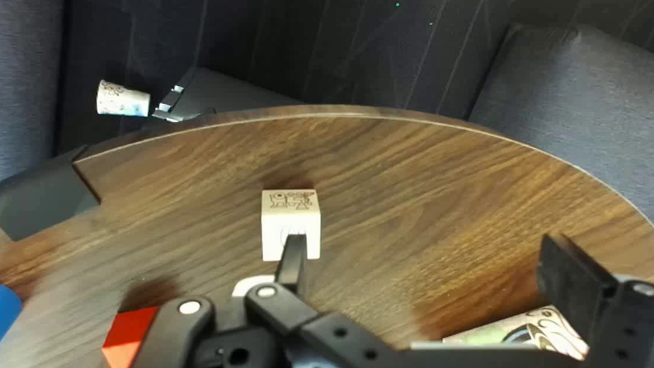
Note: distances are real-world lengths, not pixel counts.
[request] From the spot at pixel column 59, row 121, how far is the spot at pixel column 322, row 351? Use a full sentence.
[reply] The Euclidean distance from the spot at pixel column 59, row 121 to the spot at pixel column 322, row 351 measures 134.1 cm.
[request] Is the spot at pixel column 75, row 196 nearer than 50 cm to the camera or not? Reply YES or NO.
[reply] YES
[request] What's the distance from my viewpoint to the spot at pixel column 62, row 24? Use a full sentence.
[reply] In this image, the depth of the spot at pixel column 62, row 24 is roughly 106.5 cm.
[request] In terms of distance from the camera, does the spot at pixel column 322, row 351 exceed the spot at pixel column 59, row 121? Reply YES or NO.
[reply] NO
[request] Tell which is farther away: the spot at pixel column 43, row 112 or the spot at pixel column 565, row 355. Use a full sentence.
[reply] Depth comparison of the spot at pixel column 43, row 112 and the spot at pixel column 565, row 355: the farther is the spot at pixel column 43, row 112.
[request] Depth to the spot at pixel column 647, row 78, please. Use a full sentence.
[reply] The distance from the camera to the spot at pixel column 647, row 78 is 103.5 cm.
